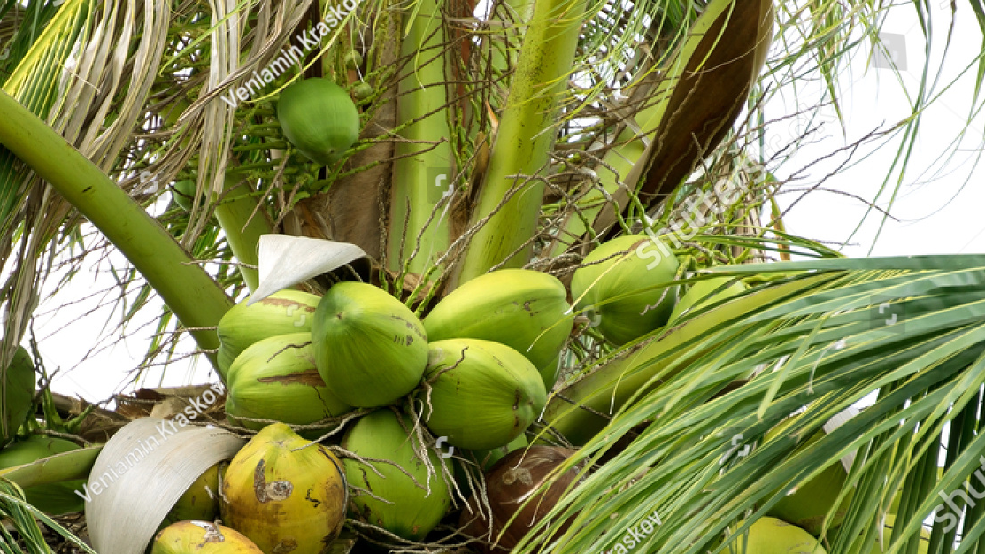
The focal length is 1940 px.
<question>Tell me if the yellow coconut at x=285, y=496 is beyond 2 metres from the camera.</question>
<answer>yes</answer>
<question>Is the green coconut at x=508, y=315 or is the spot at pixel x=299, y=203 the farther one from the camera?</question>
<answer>spot at pixel x=299, y=203</answer>
